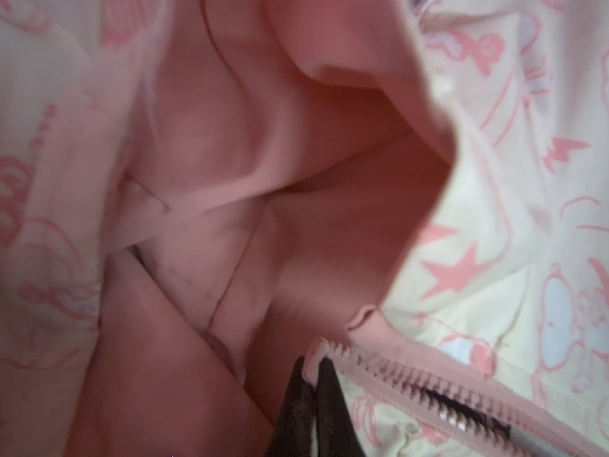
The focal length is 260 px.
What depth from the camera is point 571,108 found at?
90 mm

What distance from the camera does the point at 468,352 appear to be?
0.283ft

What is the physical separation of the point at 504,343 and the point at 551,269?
0.109 ft

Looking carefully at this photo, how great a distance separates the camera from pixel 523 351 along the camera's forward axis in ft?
0.294

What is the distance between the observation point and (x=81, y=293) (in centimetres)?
11.3

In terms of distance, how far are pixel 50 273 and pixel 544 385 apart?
0.619 ft

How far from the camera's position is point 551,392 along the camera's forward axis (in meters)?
0.090

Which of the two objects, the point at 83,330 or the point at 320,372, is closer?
the point at 320,372

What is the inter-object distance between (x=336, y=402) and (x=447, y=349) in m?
0.042

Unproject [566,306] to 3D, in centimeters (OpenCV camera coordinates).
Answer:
(9.7, 2.7, 9.3)

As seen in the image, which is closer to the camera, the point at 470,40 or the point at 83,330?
the point at 470,40

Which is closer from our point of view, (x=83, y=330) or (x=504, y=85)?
(x=504, y=85)

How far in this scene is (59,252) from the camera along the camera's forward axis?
0.353 feet

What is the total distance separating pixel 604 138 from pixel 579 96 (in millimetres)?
18

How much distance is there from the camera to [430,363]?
0.084 m

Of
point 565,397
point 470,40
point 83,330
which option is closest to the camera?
point 470,40

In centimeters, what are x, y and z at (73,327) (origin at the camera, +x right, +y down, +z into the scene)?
(-9.7, 3.9, 11.6)

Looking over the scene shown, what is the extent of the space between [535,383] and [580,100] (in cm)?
9.6

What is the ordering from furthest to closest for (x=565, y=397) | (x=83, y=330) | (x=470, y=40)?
1. (x=83, y=330)
2. (x=565, y=397)
3. (x=470, y=40)

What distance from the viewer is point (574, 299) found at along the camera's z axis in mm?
94

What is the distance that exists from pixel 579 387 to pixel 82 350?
0.196 meters

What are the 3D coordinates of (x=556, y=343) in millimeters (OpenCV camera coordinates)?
(92, 39, 91)

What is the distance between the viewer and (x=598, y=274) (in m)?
0.095
